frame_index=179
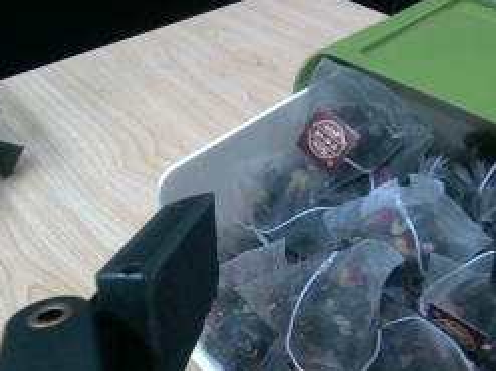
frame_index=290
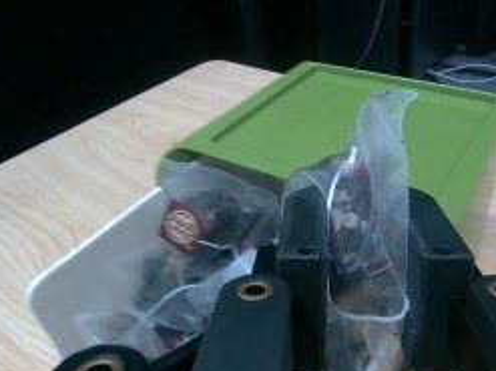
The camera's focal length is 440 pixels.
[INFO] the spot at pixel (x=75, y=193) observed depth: 44.4 cm.
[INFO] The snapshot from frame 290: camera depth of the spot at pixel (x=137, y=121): 55.3 cm.
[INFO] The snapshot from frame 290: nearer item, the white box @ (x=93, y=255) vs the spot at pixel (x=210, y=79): The white box @ (x=93, y=255).
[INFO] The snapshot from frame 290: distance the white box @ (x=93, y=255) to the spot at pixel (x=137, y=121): 37.0 cm.
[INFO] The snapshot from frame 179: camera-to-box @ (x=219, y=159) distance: 17.8 cm.
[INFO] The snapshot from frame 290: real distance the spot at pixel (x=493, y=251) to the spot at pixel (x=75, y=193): 37.4 cm.
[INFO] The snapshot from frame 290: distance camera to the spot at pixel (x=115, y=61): 119.3 cm.
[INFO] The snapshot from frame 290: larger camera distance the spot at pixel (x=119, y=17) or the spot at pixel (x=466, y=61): The spot at pixel (x=466, y=61).
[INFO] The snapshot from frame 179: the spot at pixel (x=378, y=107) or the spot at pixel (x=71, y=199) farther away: The spot at pixel (x=71, y=199).
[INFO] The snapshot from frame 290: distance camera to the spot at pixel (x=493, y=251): 29.7 cm.
